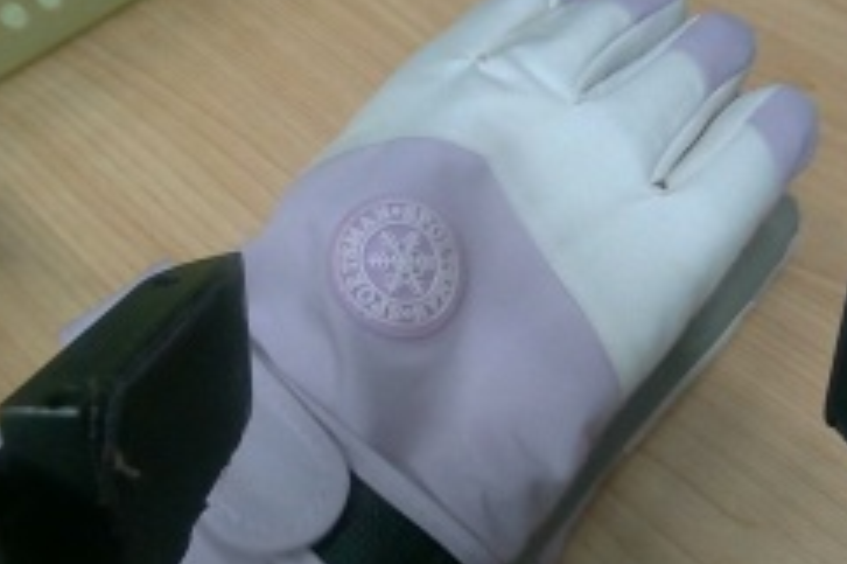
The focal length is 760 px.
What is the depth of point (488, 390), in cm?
15.2
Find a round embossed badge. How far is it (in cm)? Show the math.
Pixel: (397, 253)
Opposite edges: (397, 197), (397, 334)
Apparent size = 334 − 197 = 137 px
Real size ≈ 3.0 cm
Distance from the camera = focal length × real size / apparent size = 760 × 3.0 / 137 = 16.6 cm
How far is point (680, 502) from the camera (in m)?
0.200
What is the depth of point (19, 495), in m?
0.064
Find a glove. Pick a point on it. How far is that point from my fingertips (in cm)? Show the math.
Where the fingertips would meet: at (524, 310), depth ≈ 11.2 cm
Glove: at (495, 253), depth ≈ 16.5 cm
Forward = object depth − fingertip depth = 16.5 − 11.2 = 5.3 cm
Right of the fingertips ≈ -0.2 cm
Down from the fingertips ≈ -0.9 cm
Distance = √(forward² + right² + down²) = √(5.3² + (-0.2)² + (-0.9)²) = 5.4 cm
